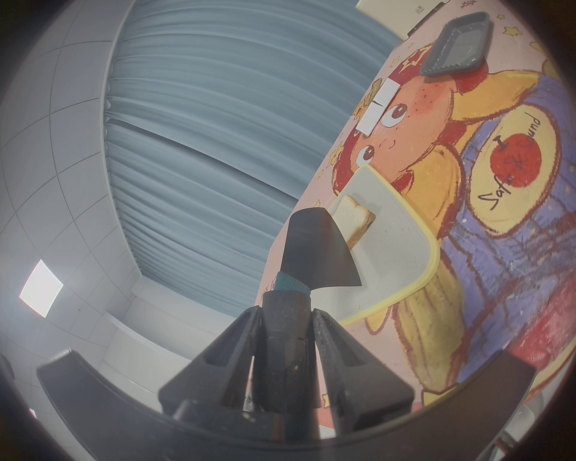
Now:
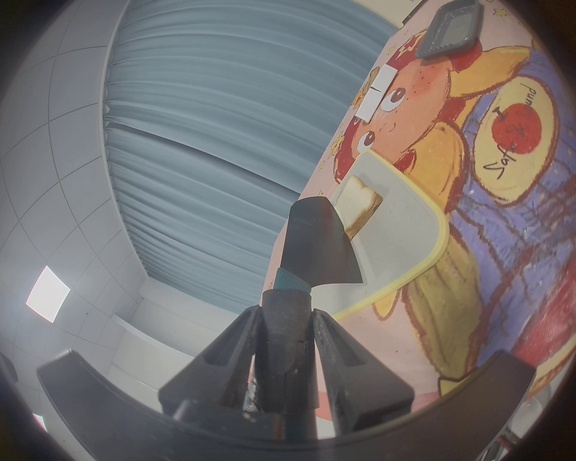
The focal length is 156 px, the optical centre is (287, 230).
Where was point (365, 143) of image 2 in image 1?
[364, 157]
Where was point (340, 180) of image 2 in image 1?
[338, 192]
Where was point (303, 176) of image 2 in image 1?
[301, 182]
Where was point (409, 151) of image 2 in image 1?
[407, 172]
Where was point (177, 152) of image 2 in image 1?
[176, 152]
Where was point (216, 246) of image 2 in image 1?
[211, 248]
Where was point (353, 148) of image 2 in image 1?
[352, 160]
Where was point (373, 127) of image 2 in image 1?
[373, 141]
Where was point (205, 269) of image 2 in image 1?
[199, 270]
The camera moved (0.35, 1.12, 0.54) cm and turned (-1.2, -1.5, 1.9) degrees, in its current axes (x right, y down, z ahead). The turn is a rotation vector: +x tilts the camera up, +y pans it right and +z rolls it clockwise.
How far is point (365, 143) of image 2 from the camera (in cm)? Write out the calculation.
Match in image 1: (364, 157)
Lens distortion: too large to triangulate
Depth ≈ 21.5 cm
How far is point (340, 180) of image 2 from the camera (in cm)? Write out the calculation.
Match in image 1: (338, 192)
Lens distortion: small
Without the rotation = (338, 192) rotated by (1.2, 1.5, -1.9) degrees = (341, 186)
Disparity in y = 186 - 180 = 6 px, too small to triangulate
Depth ≈ 26.6 cm
